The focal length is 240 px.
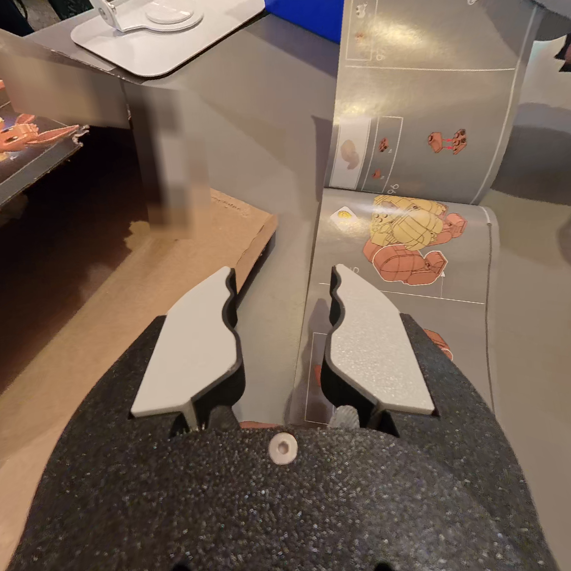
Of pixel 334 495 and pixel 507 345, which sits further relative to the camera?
pixel 507 345

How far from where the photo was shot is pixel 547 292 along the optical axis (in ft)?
0.588

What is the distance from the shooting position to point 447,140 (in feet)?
0.571

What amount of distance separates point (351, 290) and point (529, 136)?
0.980 feet

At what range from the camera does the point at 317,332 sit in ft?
0.548

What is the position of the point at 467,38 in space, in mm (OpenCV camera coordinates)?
(123, -167, 162)

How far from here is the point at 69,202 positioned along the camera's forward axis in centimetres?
20.8

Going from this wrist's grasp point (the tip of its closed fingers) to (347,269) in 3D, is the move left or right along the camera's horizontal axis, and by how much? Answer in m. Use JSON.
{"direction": "right", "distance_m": 0.032}

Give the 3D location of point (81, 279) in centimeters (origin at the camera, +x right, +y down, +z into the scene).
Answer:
(-15.5, -0.5, 18.2)

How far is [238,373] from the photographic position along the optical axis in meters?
0.072

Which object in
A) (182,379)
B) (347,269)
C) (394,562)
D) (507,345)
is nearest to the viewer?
(394,562)

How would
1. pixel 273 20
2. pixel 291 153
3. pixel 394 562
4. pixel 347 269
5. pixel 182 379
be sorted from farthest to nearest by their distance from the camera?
pixel 273 20
pixel 291 153
pixel 347 269
pixel 182 379
pixel 394 562

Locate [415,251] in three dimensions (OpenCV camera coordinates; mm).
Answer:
(94, -24, 173)

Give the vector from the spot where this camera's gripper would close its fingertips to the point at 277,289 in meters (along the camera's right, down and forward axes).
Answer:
(-0.005, 0.013, 0.038)

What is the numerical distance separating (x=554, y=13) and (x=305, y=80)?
0.667 feet

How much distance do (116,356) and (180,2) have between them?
462 millimetres

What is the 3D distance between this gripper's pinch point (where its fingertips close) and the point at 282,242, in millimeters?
59

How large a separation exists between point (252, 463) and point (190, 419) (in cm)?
2.4

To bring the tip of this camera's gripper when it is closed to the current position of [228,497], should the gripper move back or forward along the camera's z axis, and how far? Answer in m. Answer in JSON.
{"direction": "back", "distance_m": 0.101}

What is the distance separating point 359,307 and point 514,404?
0.477ft

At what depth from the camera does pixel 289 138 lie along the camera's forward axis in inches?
9.49

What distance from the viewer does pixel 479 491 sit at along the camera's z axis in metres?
0.047

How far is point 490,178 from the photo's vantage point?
0.178 metres

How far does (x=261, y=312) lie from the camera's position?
17.5cm

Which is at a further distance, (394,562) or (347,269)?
(347,269)

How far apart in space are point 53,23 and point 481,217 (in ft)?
9.974
